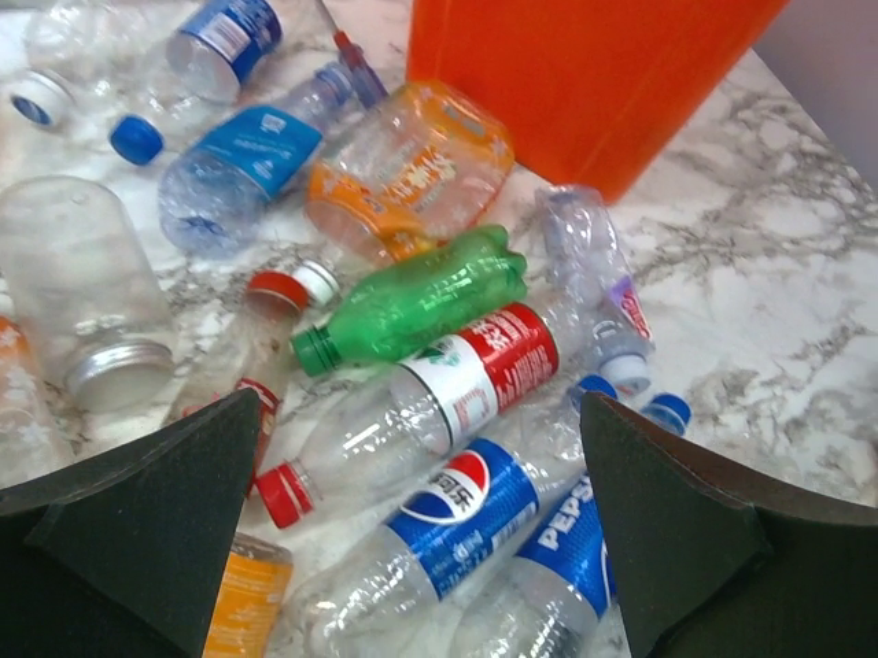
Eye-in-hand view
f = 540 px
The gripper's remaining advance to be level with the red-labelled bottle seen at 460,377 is 99 millimetres.
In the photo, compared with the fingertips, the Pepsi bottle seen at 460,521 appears lower.
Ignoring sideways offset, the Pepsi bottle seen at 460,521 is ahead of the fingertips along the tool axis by 23 millimetres.
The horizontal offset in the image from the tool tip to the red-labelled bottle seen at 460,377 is 16 millimetres to the right.
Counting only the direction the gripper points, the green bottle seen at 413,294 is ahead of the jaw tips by 157 millimetres.
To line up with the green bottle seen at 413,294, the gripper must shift left.
